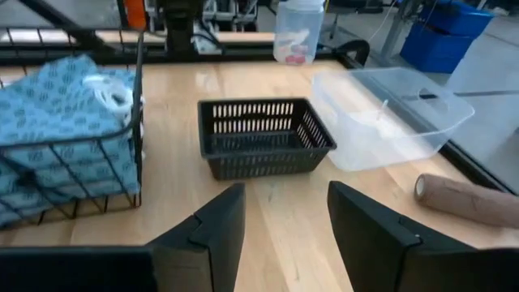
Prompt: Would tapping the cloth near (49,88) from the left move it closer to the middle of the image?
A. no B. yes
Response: B

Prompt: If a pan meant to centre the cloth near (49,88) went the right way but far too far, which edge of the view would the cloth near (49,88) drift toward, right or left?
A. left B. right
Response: B

